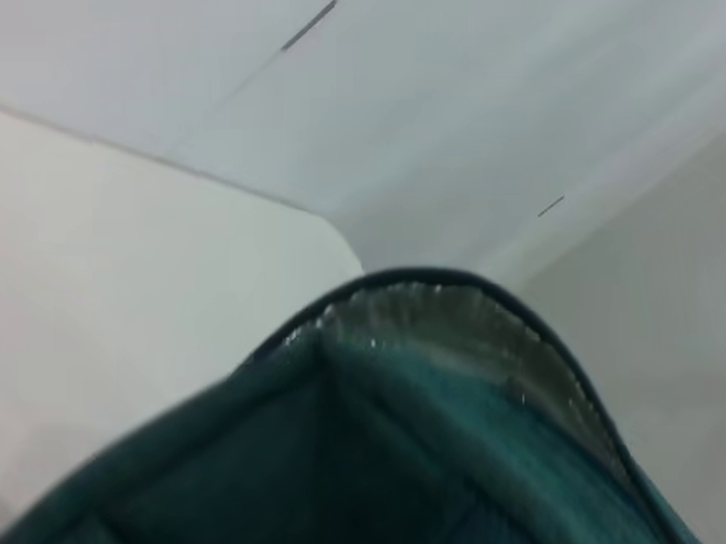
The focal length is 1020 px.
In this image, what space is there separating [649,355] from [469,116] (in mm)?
766

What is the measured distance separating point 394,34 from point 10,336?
0.35 meters

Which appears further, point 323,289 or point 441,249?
point 441,249

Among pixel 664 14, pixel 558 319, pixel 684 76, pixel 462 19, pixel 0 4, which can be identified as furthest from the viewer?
pixel 558 319

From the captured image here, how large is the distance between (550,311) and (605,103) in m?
0.56

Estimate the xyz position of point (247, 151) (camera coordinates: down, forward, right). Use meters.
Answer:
(-0.082, 0.706, -0.078)

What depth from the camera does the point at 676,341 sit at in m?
1.50

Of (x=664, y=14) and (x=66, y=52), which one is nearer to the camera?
(x=66, y=52)

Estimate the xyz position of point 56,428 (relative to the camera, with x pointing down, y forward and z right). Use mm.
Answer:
(60, 392, -116)

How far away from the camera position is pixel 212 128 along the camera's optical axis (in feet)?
2.14

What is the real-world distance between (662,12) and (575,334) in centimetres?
71.4

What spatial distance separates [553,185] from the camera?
1.19 metres

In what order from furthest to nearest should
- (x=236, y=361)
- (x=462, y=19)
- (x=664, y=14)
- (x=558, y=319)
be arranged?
(x=558, y=319), (x=664, y=14), (x=462, y=19), (x=236, y=361)

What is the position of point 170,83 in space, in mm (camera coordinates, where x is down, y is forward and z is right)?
(-105, 582, -107)

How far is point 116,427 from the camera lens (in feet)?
1.40

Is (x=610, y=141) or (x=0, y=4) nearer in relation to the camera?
(x=0, y=4)

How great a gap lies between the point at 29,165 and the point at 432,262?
28.63 inches

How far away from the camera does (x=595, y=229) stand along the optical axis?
1520 mm

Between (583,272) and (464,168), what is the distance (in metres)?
0.61

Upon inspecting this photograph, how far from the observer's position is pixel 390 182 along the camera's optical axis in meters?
0.90

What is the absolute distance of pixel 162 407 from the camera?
0.47 m

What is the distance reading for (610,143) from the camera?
3.862 ft

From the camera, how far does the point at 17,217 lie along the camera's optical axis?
1.550 feet
